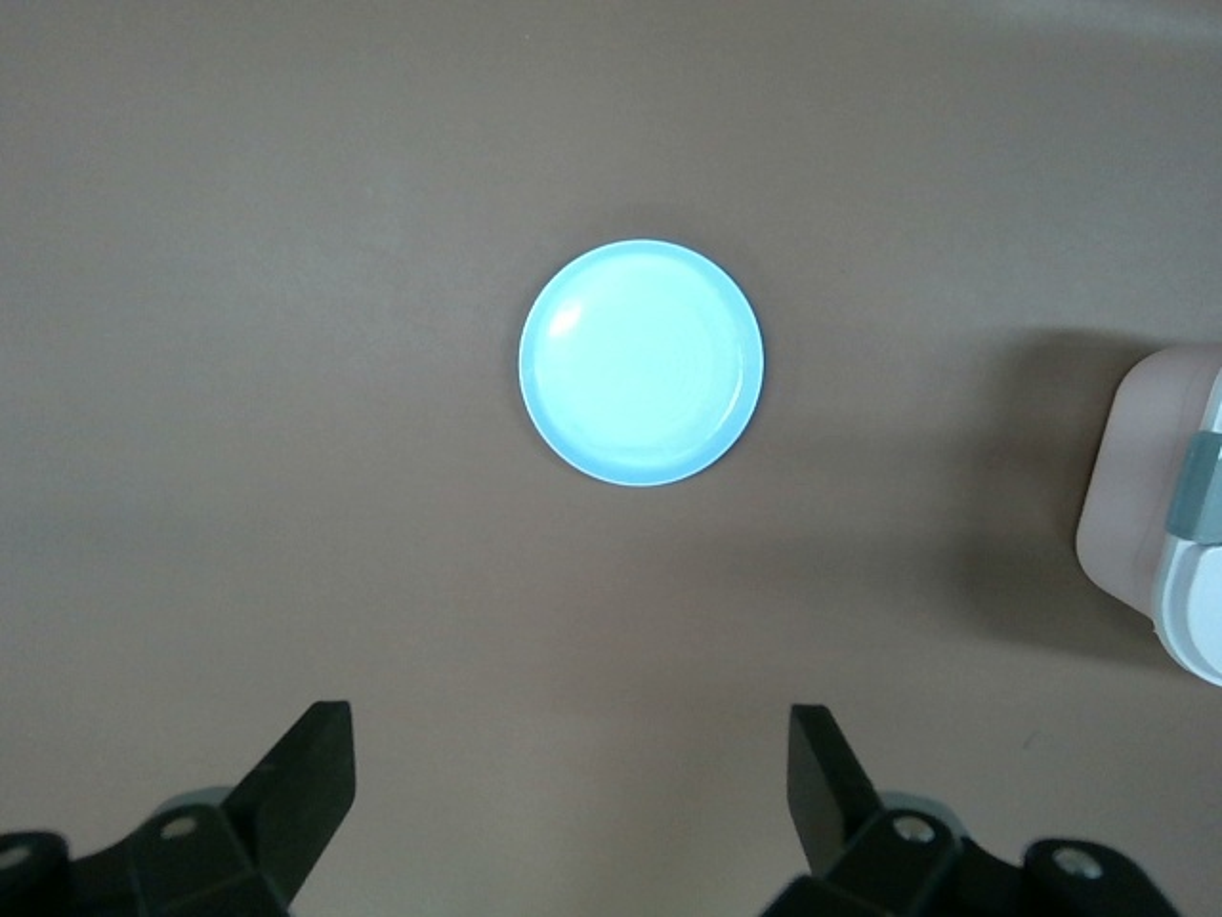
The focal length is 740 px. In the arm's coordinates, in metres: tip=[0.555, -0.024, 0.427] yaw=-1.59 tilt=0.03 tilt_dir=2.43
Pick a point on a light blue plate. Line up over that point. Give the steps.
Light blue plate: at (642, 348)
Going straight down, the gripper lands at: (615, 486)
Gap right in the image ≈ 0.023 m
Gap up in the image ≈ 0.106 m
Image right, in the arm's axes = (cos(yaw), sin(yaw)) = (cos(-1.59), sin(-1.59)) = (-0.019, -1.000)
Image up, in the arm's axes = (-sin(yaw), cos(yaw)) = (1.000, -0.019)
Move = gap right × image right + gap up × image up = 0.023 × (-0.019, -1.000) + 0.106 × (1.000, -0.019) = (0.106, -0.025) m
New position = tip + move = (0.555, -0.024) + (0.106, -0.025) = (0.661, -0.049) m
Distance to move = √(0.106² + (-0.025)²) = 0.109 m
Lined up already (within 0.02 m)? 0.109 ≥ 0.02, so no
